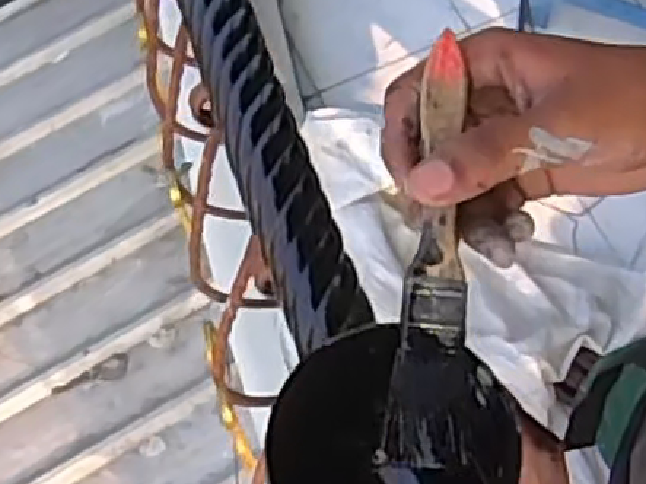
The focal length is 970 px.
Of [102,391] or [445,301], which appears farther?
[102,391]

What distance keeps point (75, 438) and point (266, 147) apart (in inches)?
85.00

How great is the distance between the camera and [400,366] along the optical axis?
333 millimetres

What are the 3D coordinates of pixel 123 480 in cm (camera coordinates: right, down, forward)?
(-48.0, 57.8, 249.9)

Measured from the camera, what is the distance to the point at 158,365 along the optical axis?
2577mm

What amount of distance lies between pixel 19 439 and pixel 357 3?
1.500m

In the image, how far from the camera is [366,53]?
1745 millimetres

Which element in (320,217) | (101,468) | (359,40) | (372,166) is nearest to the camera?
(320,217)

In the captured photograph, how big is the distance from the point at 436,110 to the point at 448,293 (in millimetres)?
68

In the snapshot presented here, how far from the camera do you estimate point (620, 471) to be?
57.2 cm

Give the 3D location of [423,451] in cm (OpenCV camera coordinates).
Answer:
(3.4, 7.0, 32.8)

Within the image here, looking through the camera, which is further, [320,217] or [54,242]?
[54,242]

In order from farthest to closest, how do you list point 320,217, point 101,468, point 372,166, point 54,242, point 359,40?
point 54,242 > point 101,468 > point 359,40 > point 372,166 > point 320,217

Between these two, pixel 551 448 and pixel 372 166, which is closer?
pixel 551 448

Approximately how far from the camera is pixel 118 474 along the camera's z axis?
2508 mm

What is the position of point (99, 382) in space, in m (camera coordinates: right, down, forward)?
(-0.565, 0.357, 2.618)

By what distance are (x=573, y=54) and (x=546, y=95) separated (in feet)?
0.072

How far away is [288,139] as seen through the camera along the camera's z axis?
0.577 metres

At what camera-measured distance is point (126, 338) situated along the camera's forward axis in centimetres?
264.0

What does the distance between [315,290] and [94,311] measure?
88.56 inches

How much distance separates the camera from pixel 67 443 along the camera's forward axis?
2579mm

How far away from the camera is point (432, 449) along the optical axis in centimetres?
32.8

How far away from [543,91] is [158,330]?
7.673 feet
